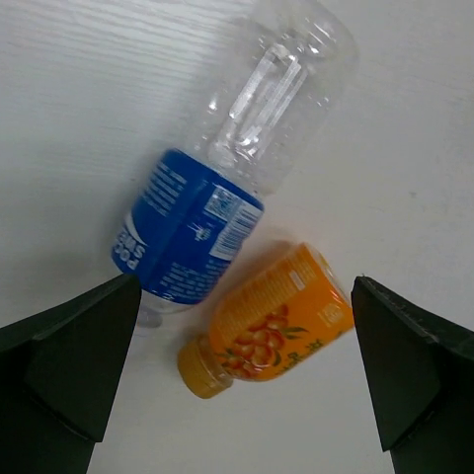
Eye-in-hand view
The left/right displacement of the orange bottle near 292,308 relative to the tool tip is 1.0 inches to the right.
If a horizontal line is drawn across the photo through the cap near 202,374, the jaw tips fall above it.
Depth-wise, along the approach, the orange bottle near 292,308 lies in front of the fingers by 1.1 inches.
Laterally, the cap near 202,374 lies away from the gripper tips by 1.2 inches to the left.
